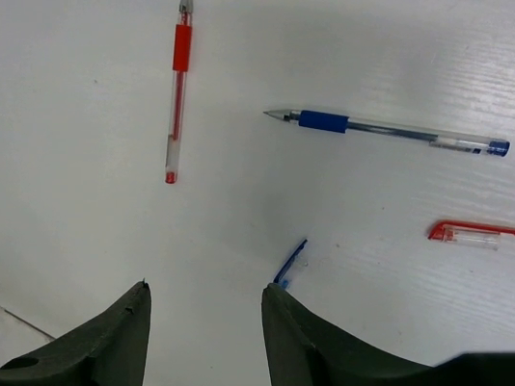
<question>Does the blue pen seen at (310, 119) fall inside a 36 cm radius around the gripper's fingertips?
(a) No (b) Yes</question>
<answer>b</answer>
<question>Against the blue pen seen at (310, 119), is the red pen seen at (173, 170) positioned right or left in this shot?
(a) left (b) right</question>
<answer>a</answer>
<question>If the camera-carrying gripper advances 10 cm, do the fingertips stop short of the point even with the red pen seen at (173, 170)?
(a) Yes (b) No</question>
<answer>a</answer>
